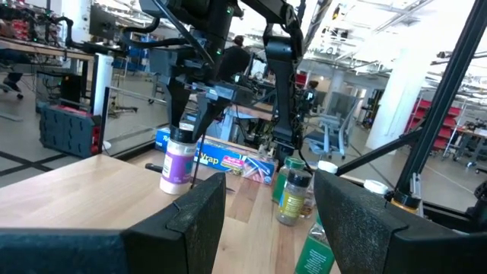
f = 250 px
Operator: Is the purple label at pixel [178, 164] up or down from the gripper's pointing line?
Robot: down
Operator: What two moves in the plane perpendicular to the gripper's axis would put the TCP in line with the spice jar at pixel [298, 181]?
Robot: right: 88 mm; down: 174 mm
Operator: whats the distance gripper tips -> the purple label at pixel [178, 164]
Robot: 312 mm
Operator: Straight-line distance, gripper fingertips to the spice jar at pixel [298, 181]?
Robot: 363 mm
